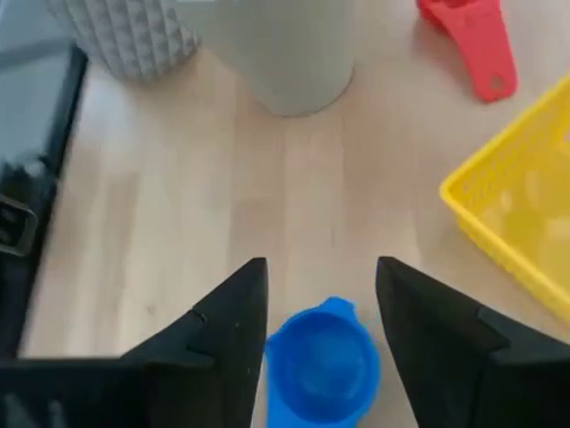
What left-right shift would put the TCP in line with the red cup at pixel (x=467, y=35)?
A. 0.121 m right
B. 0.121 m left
A
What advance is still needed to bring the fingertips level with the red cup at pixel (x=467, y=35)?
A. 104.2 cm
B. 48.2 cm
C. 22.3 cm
C
